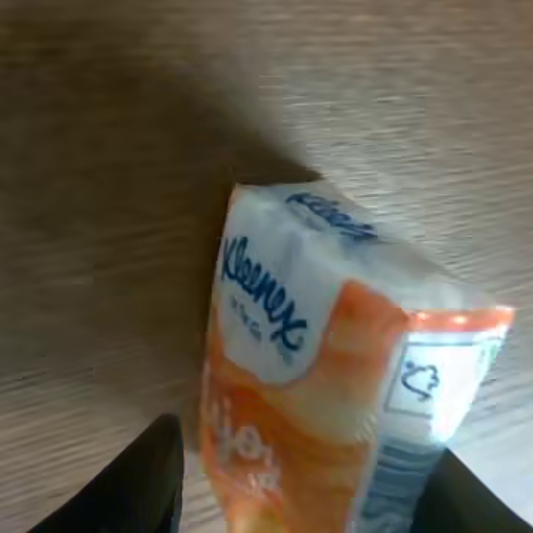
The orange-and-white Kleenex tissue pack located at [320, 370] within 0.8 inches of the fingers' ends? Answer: no
